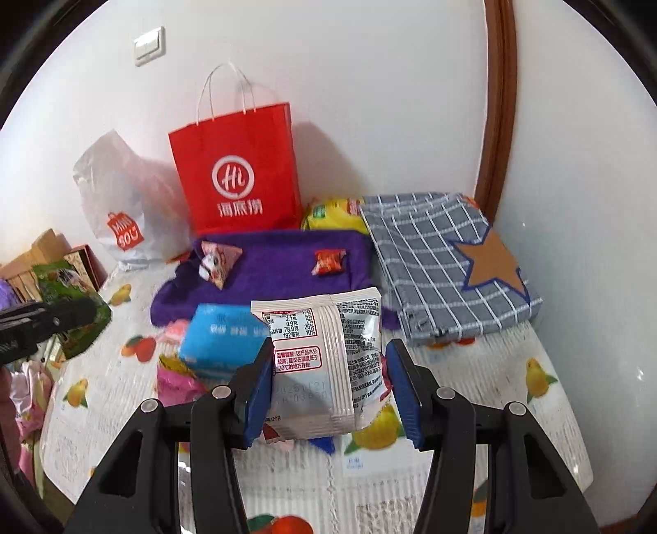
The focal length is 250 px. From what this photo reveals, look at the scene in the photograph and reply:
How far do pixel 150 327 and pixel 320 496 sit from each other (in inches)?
14.52

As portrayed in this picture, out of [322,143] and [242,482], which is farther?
[322,143]

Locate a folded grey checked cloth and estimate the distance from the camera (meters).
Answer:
(443,263), 0.411 meters

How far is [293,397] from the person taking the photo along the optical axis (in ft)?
0.310

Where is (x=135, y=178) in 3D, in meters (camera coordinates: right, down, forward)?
(-0.384, -0.195, 0.349)

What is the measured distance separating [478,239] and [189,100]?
68.0cm

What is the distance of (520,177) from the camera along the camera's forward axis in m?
0.426

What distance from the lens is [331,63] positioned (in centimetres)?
37.3

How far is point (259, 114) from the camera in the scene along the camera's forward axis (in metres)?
0.331

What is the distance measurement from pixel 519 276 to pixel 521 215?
211 mm

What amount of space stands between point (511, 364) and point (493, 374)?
4.0 centimetres

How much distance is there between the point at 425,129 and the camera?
1.560ft

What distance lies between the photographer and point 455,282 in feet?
1.245

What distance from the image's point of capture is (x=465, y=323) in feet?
1.015

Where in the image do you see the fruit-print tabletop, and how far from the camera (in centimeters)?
(510, 369), 27.4 centimeters

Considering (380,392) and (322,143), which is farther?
(322,143)

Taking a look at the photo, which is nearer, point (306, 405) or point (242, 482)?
point (306, 405)

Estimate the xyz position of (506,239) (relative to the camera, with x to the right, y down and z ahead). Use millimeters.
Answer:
(439, -101, 527)

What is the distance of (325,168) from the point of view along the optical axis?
1.741 feet
